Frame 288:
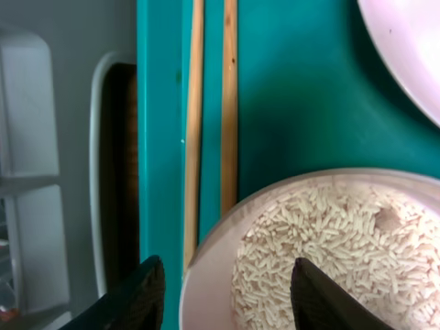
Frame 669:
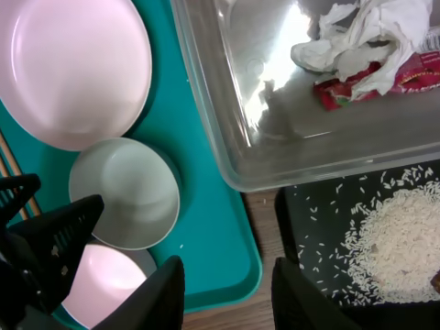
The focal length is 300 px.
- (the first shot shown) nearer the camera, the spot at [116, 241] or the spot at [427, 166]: spot at [427, 166]
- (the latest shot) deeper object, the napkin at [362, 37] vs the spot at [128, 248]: spot at [128, 248]
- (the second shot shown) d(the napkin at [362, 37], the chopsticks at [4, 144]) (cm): 40.8
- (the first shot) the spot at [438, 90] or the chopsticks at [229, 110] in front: spot at [438, 90]
